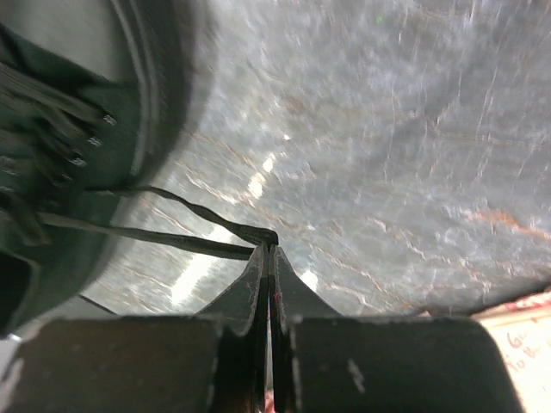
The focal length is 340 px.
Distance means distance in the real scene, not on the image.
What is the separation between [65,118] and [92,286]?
0.627 feet

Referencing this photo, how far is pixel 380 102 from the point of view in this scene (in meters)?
0.170

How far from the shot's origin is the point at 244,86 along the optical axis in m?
0.176

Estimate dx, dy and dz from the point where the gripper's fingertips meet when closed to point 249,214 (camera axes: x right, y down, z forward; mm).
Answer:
(-14, -16, 72)

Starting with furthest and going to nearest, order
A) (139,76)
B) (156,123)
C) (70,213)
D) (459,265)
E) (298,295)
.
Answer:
(459,265)
(70,213)
(156,123)
(139,76)
(298,295)

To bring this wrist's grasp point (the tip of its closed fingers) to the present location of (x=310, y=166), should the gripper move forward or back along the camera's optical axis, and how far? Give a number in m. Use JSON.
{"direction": "forward", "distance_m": 0.046}

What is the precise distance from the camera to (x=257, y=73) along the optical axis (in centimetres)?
17.2

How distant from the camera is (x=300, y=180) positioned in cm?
20.1

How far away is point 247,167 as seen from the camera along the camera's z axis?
203 mm

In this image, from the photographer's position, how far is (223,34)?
0.164 metres

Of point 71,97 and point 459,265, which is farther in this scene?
point 459,265

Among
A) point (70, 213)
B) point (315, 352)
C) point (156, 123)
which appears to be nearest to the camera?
point (315, 352)

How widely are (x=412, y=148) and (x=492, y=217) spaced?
66 millimetres

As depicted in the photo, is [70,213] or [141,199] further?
[141,199]

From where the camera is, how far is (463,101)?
0.533 ft

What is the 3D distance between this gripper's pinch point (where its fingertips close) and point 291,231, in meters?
0.075

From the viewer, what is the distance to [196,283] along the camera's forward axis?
0.876 feet

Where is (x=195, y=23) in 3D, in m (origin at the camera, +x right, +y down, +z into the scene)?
(-0.038, -0.090, 0.164)

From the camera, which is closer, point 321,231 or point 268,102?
point 268,102

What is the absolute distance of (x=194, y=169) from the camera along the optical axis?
209mm

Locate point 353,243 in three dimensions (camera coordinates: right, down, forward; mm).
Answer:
(52, 24, 220)

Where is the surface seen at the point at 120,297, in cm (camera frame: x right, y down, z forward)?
(-13.4, 7.9, 29.4)

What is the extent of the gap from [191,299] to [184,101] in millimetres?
165

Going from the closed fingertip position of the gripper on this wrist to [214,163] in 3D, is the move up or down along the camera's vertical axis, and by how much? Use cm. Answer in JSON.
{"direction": "up", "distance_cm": 4.8}

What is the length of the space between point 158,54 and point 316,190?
0.111 m

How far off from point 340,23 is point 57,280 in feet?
0.739

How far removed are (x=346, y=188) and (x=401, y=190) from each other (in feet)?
0.103
